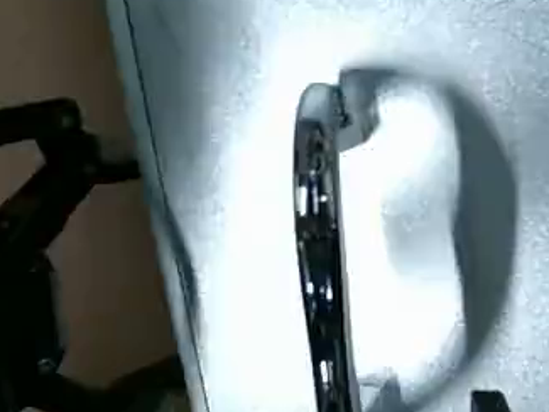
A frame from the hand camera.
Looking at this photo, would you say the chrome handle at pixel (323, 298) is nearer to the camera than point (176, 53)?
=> yep
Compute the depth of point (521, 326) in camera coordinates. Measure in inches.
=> 6.8 inches
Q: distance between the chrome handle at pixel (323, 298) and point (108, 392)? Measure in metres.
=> 0.179 metres
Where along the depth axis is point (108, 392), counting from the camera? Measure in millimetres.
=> 298 millimetres
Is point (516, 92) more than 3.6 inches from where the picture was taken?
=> yep
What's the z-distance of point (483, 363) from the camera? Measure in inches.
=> 7.2 inches
